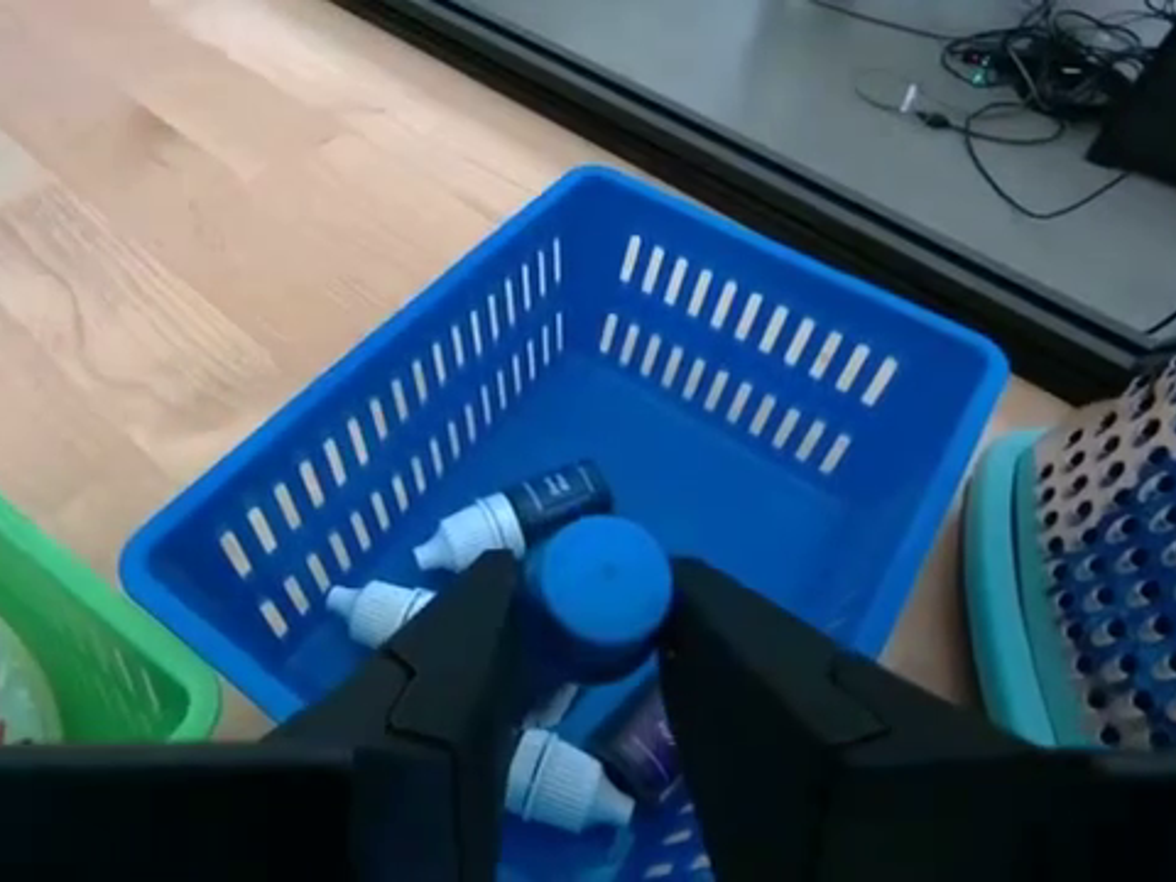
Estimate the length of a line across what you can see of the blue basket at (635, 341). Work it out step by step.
True size ≈ 16.3 cm
Edge pixels: (214, 468), (1006, 380)
Size in pixels = sqrt((1006 - 214)^2 + (468 - 380)^2) = 797 px
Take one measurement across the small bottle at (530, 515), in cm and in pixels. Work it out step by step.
True size ≈ 4.9 cm
Edge pixels: (417, 562), (605, 485)
Size in pixels = sqrt((605 - 417)^2 + (562 - 485)^2) = 203 px
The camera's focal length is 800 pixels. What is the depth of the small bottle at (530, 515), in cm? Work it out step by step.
Distance = focal length * true size / size in pixels = 800 * 4.9 / 203 = 19.3 cm
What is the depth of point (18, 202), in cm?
27.9
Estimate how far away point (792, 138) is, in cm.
185.2
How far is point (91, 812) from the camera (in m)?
0.036
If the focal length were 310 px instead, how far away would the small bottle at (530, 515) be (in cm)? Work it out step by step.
Distance = focal length * true size / size in pixels = 310 * 4.9 / 203 = 7.5 cm
